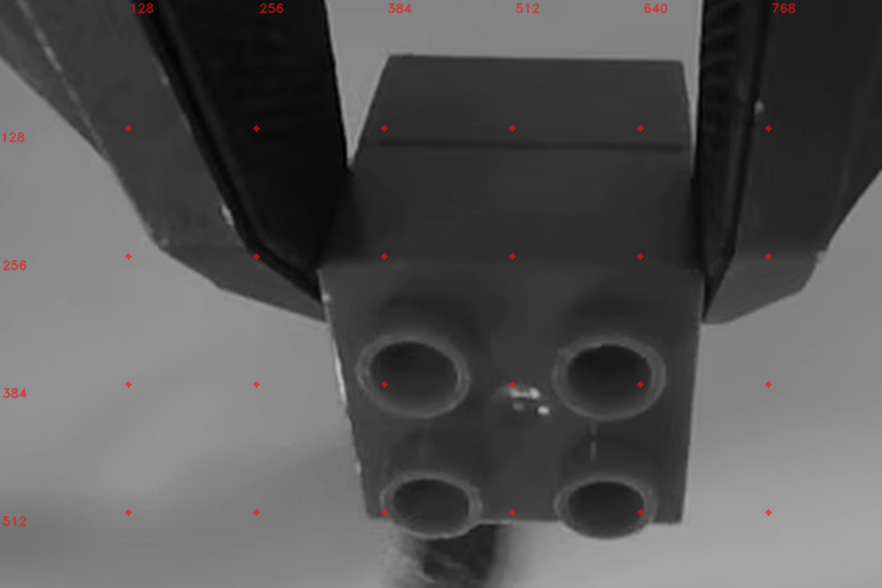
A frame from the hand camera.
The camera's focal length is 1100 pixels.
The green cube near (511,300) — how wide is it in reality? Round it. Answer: 3 centimetres.
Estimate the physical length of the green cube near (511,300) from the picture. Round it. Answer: 5 centimetres.
